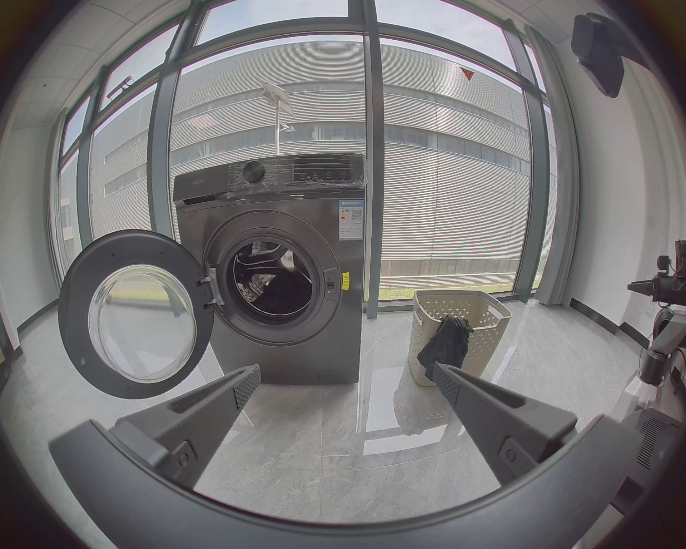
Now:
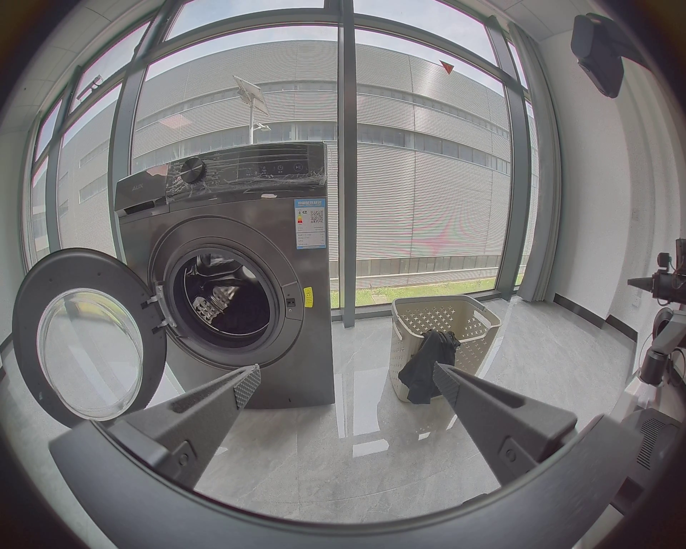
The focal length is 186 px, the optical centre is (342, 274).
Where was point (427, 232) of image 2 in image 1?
[448, 232]
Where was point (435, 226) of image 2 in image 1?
[455, 227]
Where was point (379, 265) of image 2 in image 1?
[400, 266]
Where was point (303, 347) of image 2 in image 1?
[336, 326]
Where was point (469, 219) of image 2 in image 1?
[489, 221]
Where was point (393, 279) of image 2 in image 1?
[414, 280]
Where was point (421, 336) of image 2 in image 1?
[439, 320]
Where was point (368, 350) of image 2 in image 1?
[389, 340]
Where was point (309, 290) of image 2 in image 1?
[346, 274]
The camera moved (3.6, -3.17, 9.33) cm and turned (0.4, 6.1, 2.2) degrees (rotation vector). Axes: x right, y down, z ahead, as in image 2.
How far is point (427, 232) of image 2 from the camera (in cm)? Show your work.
Match in image 1: (448, 232)
Lens distortion: too large to triangulate
Estimated depth ≈ 115.7 cm
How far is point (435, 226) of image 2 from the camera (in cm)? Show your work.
Match in image 1: (455, 227)
Lens distortion: too large to triangulate
Estimated depth ≈ 115.3 cm
